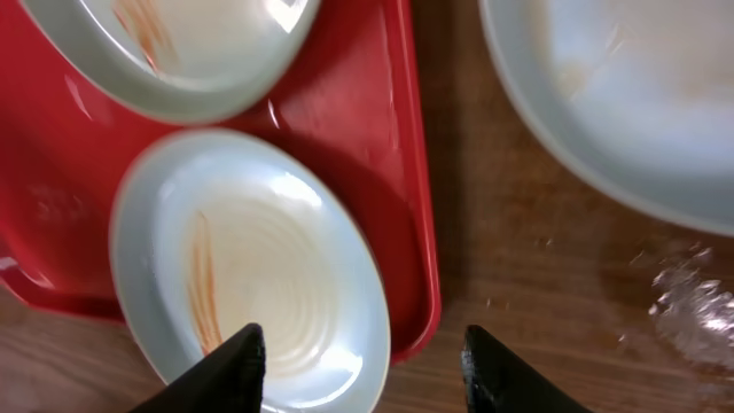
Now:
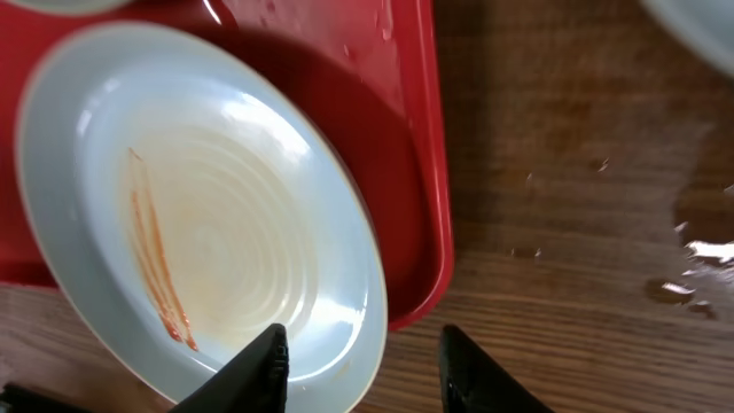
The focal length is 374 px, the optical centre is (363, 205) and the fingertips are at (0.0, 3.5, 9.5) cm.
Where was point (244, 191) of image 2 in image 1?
[284, 247]
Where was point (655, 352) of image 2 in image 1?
[604, 390]
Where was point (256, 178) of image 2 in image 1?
[294, 238]
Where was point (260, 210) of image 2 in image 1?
[295, 263]
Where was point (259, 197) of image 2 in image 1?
[295, 253]
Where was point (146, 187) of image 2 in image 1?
[207, 240]
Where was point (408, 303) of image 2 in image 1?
[406, 341]
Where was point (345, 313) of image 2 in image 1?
[356, 348]
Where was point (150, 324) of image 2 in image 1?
[190, 354]
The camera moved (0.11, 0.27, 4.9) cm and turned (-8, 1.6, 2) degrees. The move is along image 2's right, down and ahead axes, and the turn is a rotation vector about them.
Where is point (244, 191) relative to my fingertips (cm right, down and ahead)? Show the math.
In image 1: (284, 247)
Lens distortion: small
With the camera's turn undone = (284, 247) rotated by (8, -1.6, -2) degrees = (274, 198)
Shift in x = 274 − 244 = 30 px
Pixels from centre = 274 − 363 = -89 px
Depth = (focal length × move right − pixels from centre × move ahead) ÷ shift = (374 × 0.11 − (-89) × 4.9) ÷ 30 = (41.14 − (-436.1)) ÷ 30 = 477.24 ÷ 30 = 15.9 cm
Right of the camera = (x − centre x) × depth ÷ focal length = (244 − 363) × 15.9 ÷ 374 = -5.1 cm
Down from the camera = (y − centre y) × depth ÷ focal length = (191 − 205) × 15.9 ÷ 374 = -0.6 cm
From the fingertips = (right, down, depth) − fingertips = (-5.1, -0.6, 15.9) − (0.0, 3.5, 9.5) = (-5.1, -4.1, 6.4) cm
Between the fingers? no
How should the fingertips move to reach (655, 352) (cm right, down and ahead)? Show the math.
In image 1: (604, 390)
Lens distortion: small
With the camera's turn undone = (604, 390) rotated by (8, -1.6, -2) degrees = (582, 319)
Shift in x = 582 − 655 = -73 px
Pixels from centre = 582 − 363 = 219 px
Depth = (focal length × move right − pixels from centre × move ahead) ÷ shift = (374 × 0.11 − 219 × 4.9) ÷ (-73) = (41.14 − 1073.1) ÷ (-73) = -1031.96 ÷ (-73) = 14.1 cm
Right of the camera ≈ 11.2 cm
Down from the camera ≈ 5.7 cm
From the fingertips = (right, down, depth) − fingertips = (11.2, 5.7, 14.1) − (0.0, 3.5, 9.5) = (11.2, 2.2, 4.6) cm
Between the fingers? no
